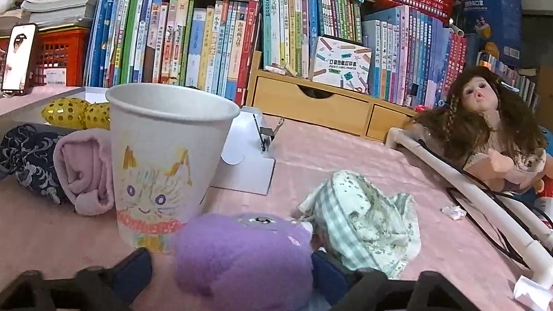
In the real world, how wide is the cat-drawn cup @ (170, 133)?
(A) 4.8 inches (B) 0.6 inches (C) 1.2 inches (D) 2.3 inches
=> D
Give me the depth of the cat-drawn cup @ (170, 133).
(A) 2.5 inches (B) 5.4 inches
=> B
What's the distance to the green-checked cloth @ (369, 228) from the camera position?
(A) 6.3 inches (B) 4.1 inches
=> A
